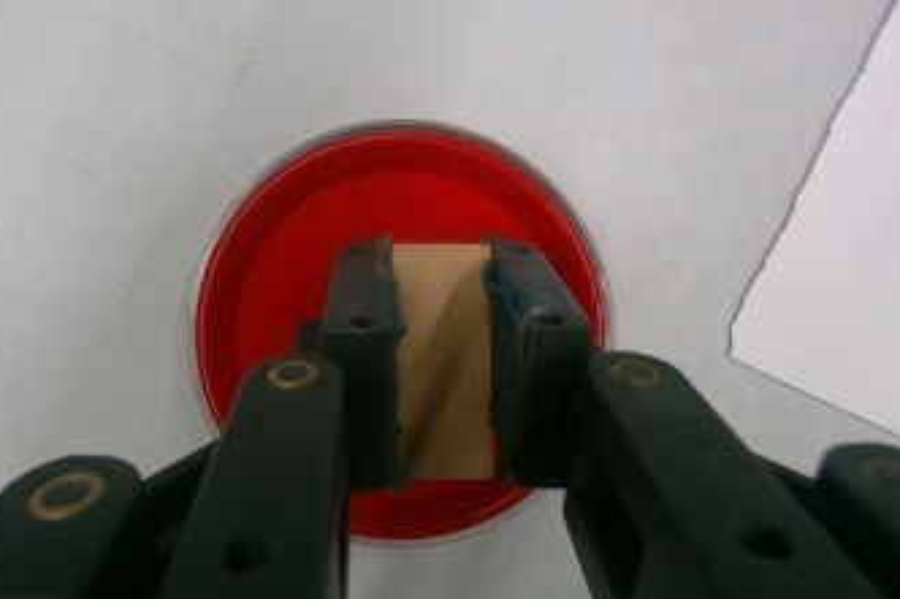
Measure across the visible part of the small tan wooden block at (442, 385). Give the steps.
Real size ≈ 3.7 cm
Endpoints: (441, 244), (444, 477)
Size in pixels = √((444 − 441)² + (477 − 244)²) = 233 px
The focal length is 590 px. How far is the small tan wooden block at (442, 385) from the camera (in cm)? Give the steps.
Depth = focal length × real size ÷ size in pixels = 590 × 3.7 ÷ 233 = 9.4 cm
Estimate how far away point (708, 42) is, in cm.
11.8
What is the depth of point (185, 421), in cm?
12.3
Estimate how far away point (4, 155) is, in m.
0.123
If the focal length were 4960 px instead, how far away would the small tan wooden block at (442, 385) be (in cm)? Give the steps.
Depth = focal length × real size ÷ size in pixels = 4960 × 3.7 ÷ 233 = 78.8 cm
